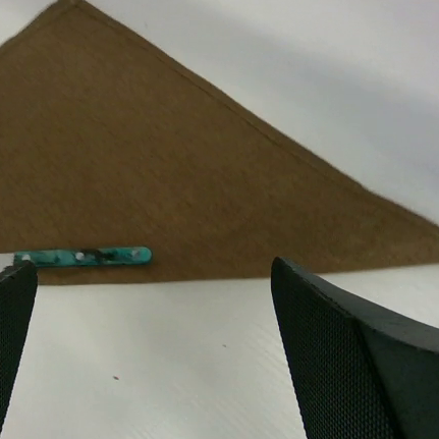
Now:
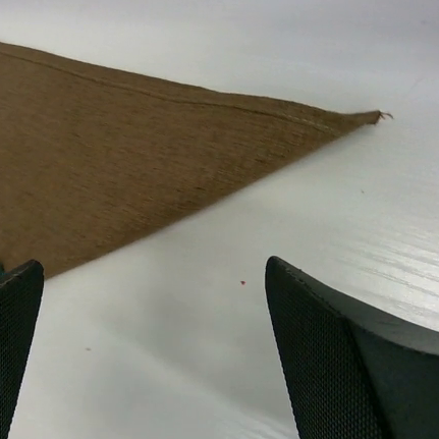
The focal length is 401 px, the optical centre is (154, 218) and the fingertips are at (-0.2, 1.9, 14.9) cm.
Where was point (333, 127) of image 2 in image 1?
out of view
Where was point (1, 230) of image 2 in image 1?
[154, 224]
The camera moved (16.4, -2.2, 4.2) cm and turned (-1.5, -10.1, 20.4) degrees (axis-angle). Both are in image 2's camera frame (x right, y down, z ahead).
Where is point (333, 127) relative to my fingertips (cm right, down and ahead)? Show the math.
Match in image 1: out of view, so can't triangulate
Estimated depth ~ 19.8 cm
Right of the camera = (x - centre x) * depth / focal length = (333 - 154) * 19.8 / 401 = 8.8 cm
Down from the camera = (y - centre y) * depth / focal length = (127 - 218) * 19.8 / 401 = -4.5 cm
Offset = (right, down, depth) - fingertips = (8.8, -4.5, 19.8) - (-0.2, 1.9, 14.9) = (9.0, -6.4, 4.9) cm
Between the fingers? no
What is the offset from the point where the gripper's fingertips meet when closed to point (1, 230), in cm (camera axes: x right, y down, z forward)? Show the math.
Match in image 1: (154, 224)
Lens distortion: small
Corrected for the turn = (154, 224) rotated by (1.5, 10.1, -20.4) degrees = (224, 201)
Shift in x = 224 - 1 = 223 px
Pixels from centre = 224 - 154 = 70 px
Depth = (focal length * move right - pixels from centre * move ahead) / shift = (401 * 16.4 - 70 * 4.2) / 223 = (6576.4 - 294) / 223 = 6282.4 / 223 = 28.2 cm
Right of the camera = (x - centre x) * depth / focal length = (1 - 154) * 28.2 / 401 = -10.8 cm
Down from the camera = (y - centre y) * depth / focal length = (230 - 218) * 28.2 / 401 = 0.8 cm
Offset = (right, down, depth) - fingertips = (-10.8, 0.8, 28.2) - (-0.2, 1.9, 14.9) = (-10.6, -1.1, 13.3) cm
Between the fingers? no
